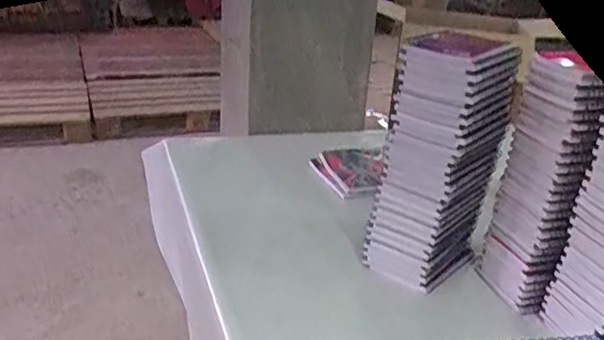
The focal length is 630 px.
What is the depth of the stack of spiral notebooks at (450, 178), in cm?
72.8
